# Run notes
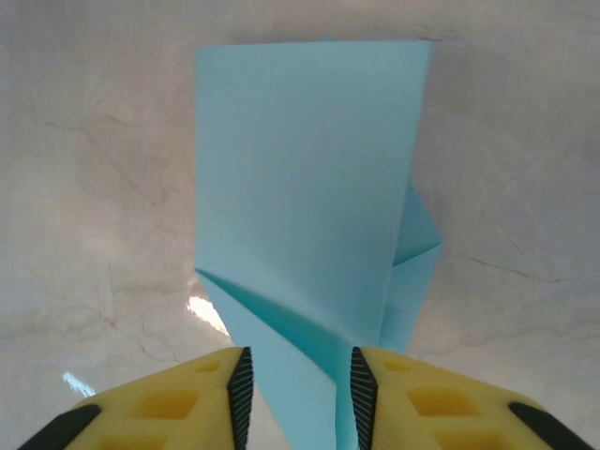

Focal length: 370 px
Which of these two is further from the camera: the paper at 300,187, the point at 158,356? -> The point at 158,356.
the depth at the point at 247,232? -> 16.1 cm.
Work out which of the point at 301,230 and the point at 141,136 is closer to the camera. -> The point at 301,230.
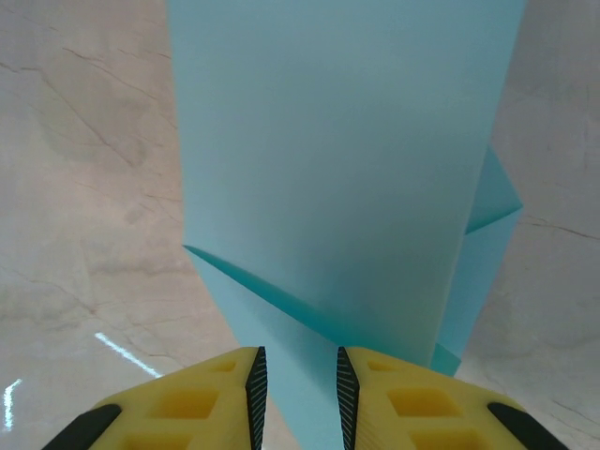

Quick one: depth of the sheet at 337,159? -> 12.0 cm.
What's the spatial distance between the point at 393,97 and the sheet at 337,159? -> 2.5 cm.
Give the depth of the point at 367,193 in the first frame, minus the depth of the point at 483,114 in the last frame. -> 3.3 cm.
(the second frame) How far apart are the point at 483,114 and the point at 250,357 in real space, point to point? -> 9.1 cm.
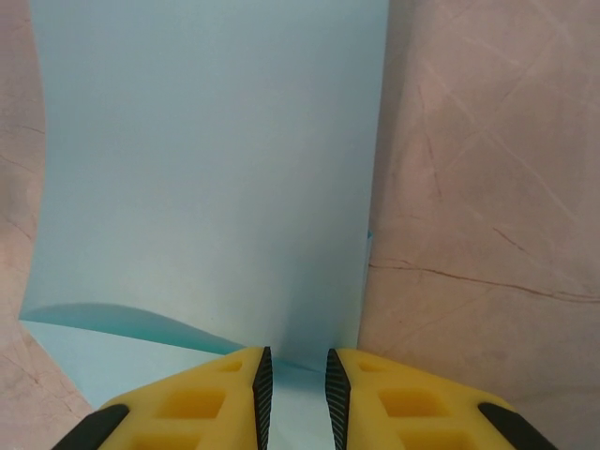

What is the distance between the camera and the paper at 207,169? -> 9.6 cm.
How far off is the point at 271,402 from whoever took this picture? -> 9.8 cm.
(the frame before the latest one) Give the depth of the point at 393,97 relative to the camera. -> 11.2 cm.
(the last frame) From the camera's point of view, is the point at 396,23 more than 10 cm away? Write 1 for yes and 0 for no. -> 0
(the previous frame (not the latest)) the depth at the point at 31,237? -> 16.5 cm.
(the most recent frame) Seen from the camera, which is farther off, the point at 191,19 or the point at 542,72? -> The point at 191,19.
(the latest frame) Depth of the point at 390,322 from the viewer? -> 8.5 cm.
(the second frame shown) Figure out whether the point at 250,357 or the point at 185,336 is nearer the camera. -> The point at 250,357.
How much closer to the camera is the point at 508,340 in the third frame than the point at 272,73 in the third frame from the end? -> 7.4 cm.
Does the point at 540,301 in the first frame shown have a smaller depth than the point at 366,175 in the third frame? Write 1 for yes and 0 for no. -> 0
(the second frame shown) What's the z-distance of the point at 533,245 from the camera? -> 10.2 cm.
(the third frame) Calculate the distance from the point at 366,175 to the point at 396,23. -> 3.0 cm.
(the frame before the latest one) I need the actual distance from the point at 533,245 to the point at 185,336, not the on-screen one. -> 12.4 cm.
